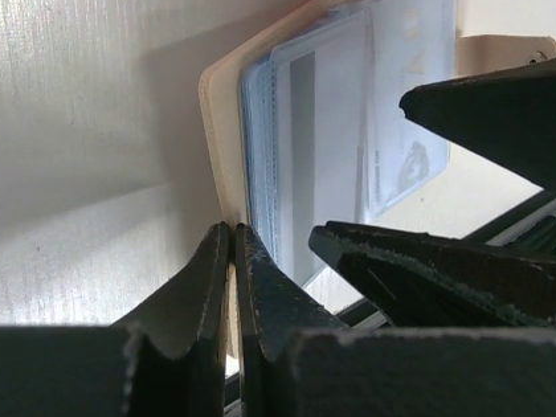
Camera distance of the point at (131, 315)?
a: 166 millimeters
b: 83 millimeters
-> b: 83 millimeters
How far back from the lens is the point at (144, 0)?
a: 265 millimeters
b: 130 millimeters
-> b: 130 millimeters
Tell me the distance from the viewpoint to the card holder seen at (221, 114).
a: 440 millimeters
b: 293 millimeters
c: 195 millimeters
d: 130 millimeters
-> d: 130 millimeters
Let me know the depth of the point at (507, 72).
a: 95 millimeters
b: 162 millimeters
-> b: 162 millimeters
How far off is the point at (463, 219) from whoever took this picture?
a: 455 millimeters
b: 657 millimeters
c: 315 millimeters
-> c: 315 millimeters
Which one is more distant from the lens: the point at (412, 371) or the point at (272, 264)?
a: the point at (272, 264)
b: the point at (412, 371)
-> a: the point at (272, 264)
What is the true 3D distance from the card holder seen at (221, 114) to the point at (144, 0)?
a: 17 millimeters
b: 36 millimeters
-> b: 36 millimeters
